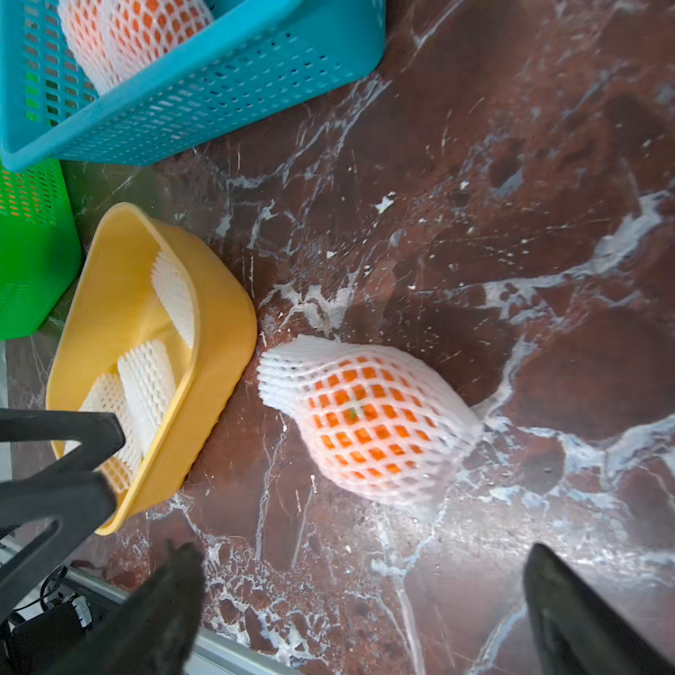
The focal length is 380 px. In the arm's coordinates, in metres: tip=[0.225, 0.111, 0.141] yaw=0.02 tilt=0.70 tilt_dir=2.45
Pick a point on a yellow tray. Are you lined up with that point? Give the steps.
Yellow tray: at (216, 351)
Going straight down, the gripper lands at: (496, 433)
Offset right in the picture ≈ -0.174 m
Offset up in the picture ≈ 0.038 m
Picture right, in the arm's axes = (cos(yaw), sin(yaw)) = (cos(0.02), sin(0.02)) = (1.000, 0.020)
Picture up, in the arm's axes = (-sin(yaw), cos(yaw)) = (-0.020, 1.000)
Move = offset right × picture right + offset up × picture up = -0.174 × (1.000, 0.020) + 0.038 × (-0.020, 1.000) = (-0.175, 0.035) m
Goal = tip + move = (0.225, 0.111) + (-0.175, 0.035) = (0.050, 0.146) m
Length of the move = √((-0.175)² + 0.035²) = 0.178 m
Lined up (within 0.02 m)? 0.178 ≥ 0.02, so no
